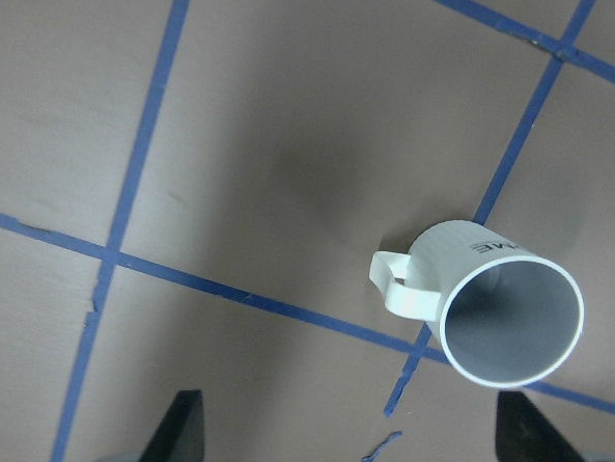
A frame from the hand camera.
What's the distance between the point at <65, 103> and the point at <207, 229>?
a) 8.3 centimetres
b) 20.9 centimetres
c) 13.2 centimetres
c
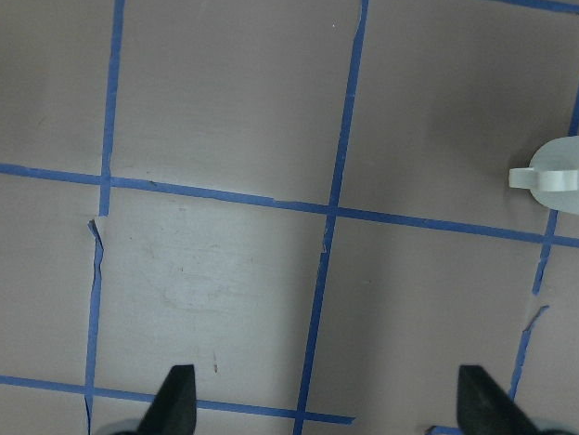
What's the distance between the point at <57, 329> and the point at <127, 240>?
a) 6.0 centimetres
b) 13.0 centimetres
b
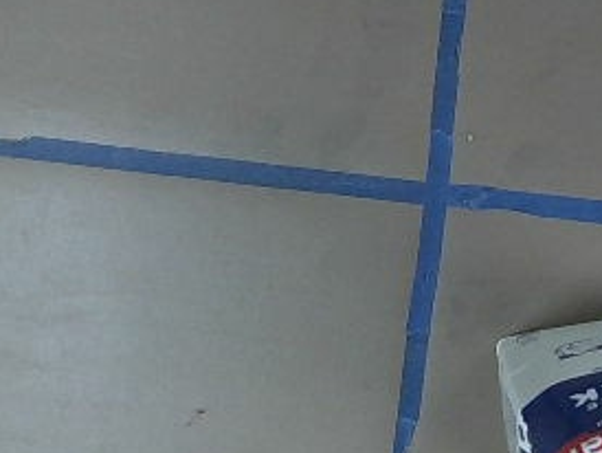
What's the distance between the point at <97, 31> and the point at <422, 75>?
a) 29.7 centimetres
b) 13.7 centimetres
b
